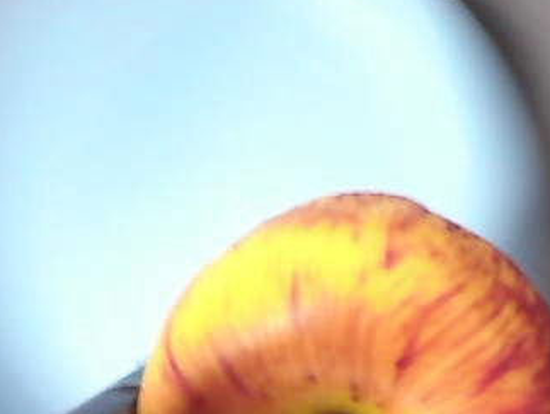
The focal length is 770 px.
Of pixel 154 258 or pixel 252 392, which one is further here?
pixel 154 258

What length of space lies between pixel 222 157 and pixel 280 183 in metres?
0.02

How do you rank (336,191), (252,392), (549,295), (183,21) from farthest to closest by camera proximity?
(183,21)
(336,191)
(549,295)
(252,392)

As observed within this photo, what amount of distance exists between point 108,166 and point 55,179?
20 mm

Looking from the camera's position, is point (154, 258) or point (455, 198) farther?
point (154, 258)

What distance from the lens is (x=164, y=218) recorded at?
0.839ft

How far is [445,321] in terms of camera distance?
0.322 ft

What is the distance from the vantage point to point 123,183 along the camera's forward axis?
0.26 meters

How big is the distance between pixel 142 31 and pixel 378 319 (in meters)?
0.19

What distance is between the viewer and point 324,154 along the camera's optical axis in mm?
239

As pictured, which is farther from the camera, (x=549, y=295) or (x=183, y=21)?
(x=183, y=21)

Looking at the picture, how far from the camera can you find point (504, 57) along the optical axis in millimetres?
227

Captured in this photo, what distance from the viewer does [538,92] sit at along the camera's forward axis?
0.22 m

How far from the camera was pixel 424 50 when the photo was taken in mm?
219

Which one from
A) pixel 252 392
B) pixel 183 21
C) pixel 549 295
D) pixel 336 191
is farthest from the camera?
pixel 183 21

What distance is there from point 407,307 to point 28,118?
20.7cm

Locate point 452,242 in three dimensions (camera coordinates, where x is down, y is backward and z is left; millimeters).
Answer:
(5, -104, -24)

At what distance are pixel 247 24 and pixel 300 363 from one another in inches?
6.66

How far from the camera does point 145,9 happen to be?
0.26 m

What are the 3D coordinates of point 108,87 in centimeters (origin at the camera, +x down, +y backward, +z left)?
(-4.0, -26.6, 5.5)

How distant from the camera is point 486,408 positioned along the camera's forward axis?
97mm

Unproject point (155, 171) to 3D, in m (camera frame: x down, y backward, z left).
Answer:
(-0.012, -0.259, 0.039)

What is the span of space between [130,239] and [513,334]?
179mm
